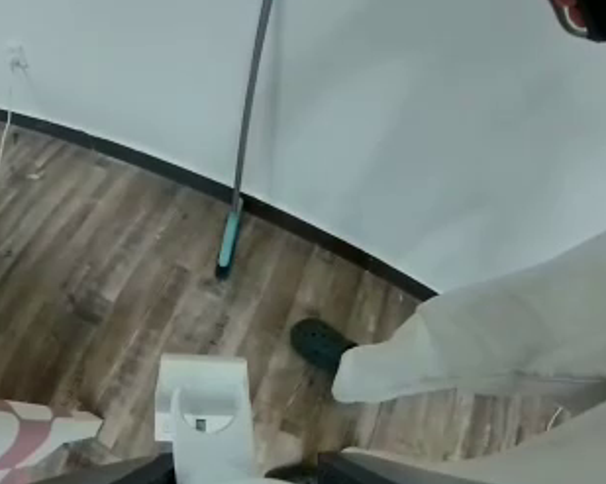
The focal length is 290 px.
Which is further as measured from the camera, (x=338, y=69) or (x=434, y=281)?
(x=434, y=281)

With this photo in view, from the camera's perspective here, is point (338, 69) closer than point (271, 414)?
Yes

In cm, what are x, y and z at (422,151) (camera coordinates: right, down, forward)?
(28.5, -21.9, 71.6)

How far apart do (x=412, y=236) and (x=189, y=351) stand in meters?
0.743

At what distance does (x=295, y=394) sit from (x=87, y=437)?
59.6 cm

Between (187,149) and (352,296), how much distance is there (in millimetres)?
727

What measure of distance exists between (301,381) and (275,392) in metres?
0.086

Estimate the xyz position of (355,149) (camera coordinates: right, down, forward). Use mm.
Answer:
(135, -233, 770)

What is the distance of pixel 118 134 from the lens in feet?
2.996

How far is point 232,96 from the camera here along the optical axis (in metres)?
0.741

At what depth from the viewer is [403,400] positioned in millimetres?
884

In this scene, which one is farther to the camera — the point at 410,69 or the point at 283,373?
the point at 283,373

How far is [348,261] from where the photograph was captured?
42.79 inches

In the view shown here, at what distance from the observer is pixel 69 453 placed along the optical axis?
480 mm

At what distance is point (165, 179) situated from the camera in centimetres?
102.1

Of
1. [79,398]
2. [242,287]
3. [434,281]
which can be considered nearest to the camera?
[79,398]

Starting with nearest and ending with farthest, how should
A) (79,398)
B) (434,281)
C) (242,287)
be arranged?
(79,398) → (242,287) → (434,281)

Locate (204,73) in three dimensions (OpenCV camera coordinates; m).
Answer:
(-0.227, -0.434, 0.702)

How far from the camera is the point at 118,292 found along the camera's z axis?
0.755m

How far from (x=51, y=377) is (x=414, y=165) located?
3.620ft

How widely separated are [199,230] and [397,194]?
2.015ft

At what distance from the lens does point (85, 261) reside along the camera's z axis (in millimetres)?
768

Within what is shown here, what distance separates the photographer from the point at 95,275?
758 millimetres
